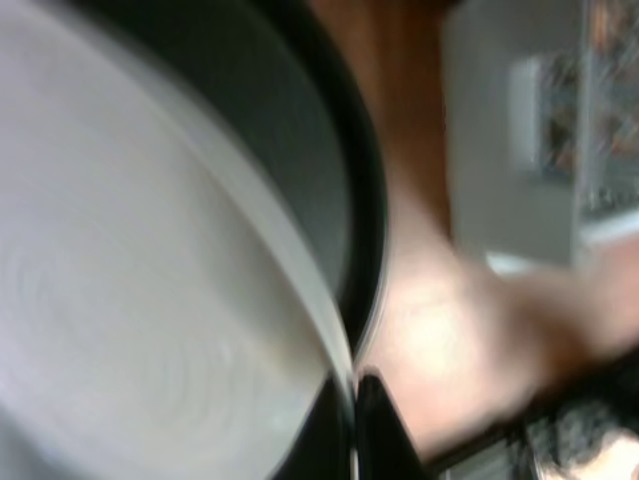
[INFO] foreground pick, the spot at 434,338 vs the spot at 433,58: spot at 433,58
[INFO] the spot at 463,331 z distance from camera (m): 0.340
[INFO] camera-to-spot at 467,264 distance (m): 0.325
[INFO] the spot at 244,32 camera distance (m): 0.236
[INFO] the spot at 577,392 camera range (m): 0.394
